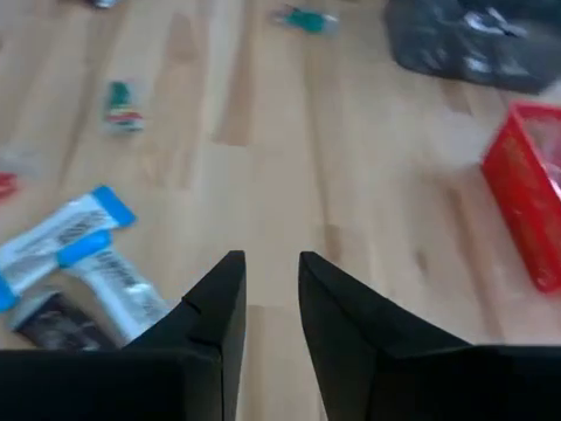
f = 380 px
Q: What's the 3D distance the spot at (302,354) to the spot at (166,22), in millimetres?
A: 330 millimeters
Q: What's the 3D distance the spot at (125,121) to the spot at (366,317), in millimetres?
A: 274 millimeters
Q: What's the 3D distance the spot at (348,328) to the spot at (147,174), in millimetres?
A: 231 millimeters
